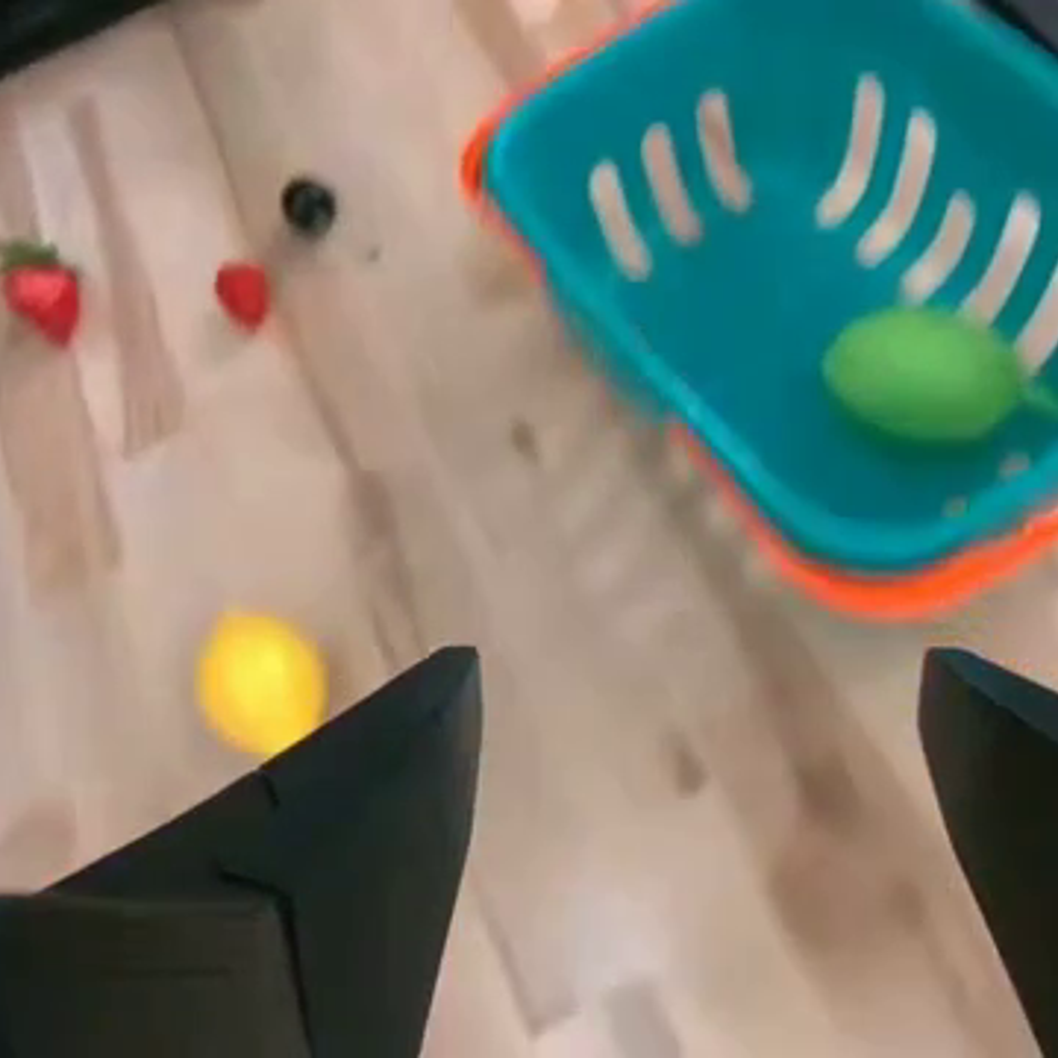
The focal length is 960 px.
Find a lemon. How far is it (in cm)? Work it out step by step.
Position in the image: (260, 671)
Edge pixels: (198, 684), (324, 684)
Apparent span = 324 - 198 = 126 px
True span ≈ 4.2 cm
Distance = focal length * true span / apparent span = 960 * 4.2 / 126 = 32.0 cm
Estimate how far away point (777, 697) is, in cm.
33.5
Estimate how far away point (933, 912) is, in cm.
30.2
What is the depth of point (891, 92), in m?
0.351
